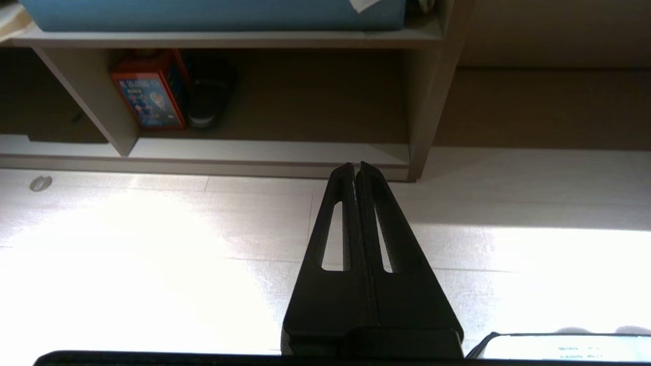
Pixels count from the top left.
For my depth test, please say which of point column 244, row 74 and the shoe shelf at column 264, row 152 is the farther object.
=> point column 244, row 74
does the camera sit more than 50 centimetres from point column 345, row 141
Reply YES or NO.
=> YES.
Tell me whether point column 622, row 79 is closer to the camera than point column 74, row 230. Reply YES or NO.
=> NO.
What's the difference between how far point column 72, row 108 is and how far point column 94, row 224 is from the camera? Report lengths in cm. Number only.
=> 15.7
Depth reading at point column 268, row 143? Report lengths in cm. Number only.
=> 92.2
